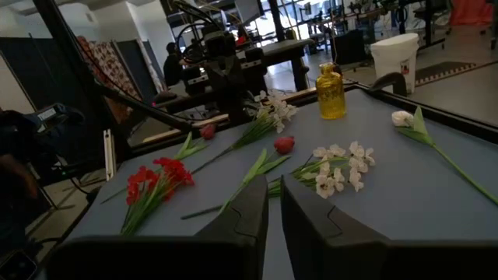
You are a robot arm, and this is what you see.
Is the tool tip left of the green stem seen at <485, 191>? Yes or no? yes
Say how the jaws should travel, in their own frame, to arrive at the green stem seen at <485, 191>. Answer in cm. Go 26.4 centimetres right, 10.2 centimetres down and 15.9 centimetres forward.
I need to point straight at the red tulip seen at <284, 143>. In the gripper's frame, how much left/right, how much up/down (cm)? The alignment correction needed for the red tulip seen at <284, 143> in the gripper's own frame is 5.6 centimetres right and 12.7 centimetres down.
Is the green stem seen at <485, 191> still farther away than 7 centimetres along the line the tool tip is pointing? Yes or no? yes
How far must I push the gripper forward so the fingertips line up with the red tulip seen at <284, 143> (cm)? About 38.1 centimetres, forward only.
